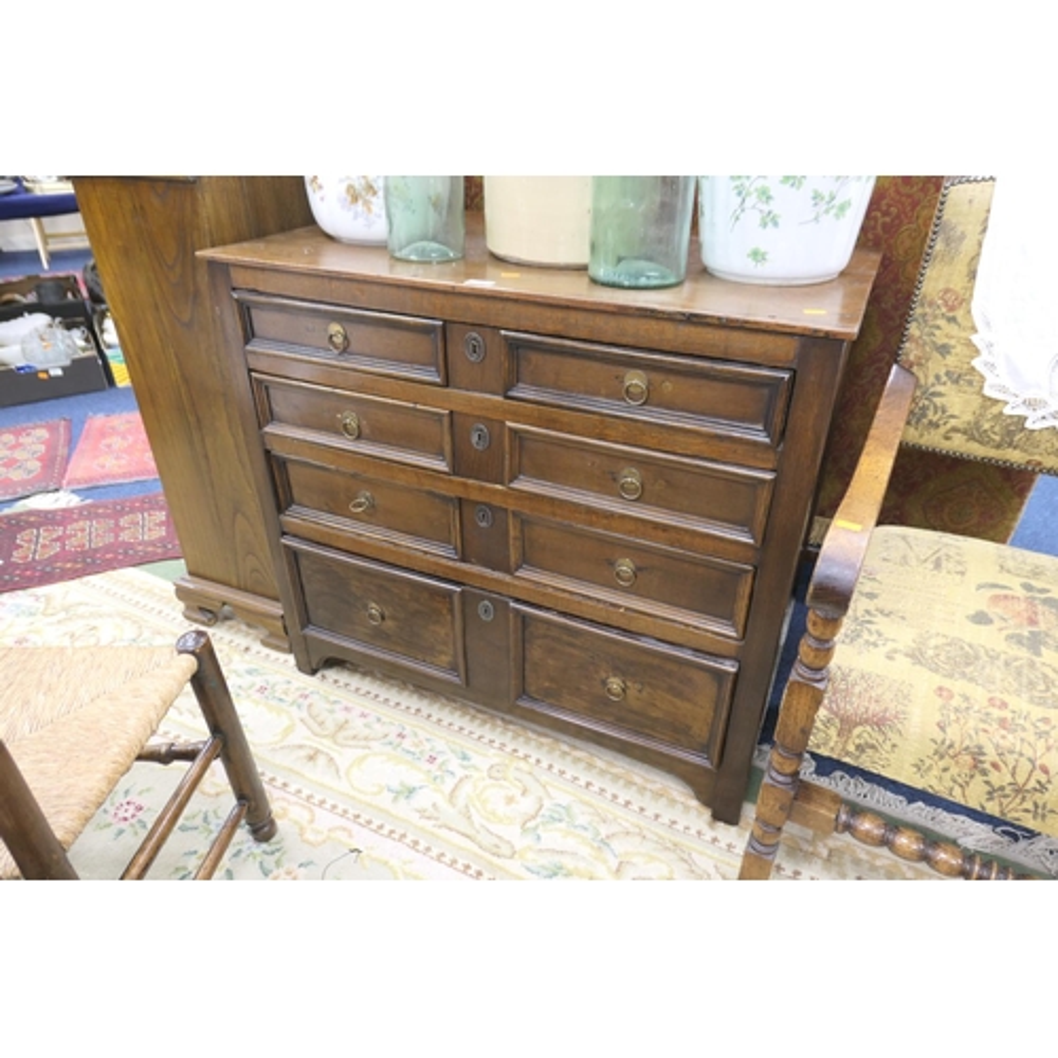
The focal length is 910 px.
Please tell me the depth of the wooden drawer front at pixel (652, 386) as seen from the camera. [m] 1.32
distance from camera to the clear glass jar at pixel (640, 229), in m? 1.34
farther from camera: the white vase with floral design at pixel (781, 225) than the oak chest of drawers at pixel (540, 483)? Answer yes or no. no
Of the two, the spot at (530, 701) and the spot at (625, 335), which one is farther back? spot at (530, 701)
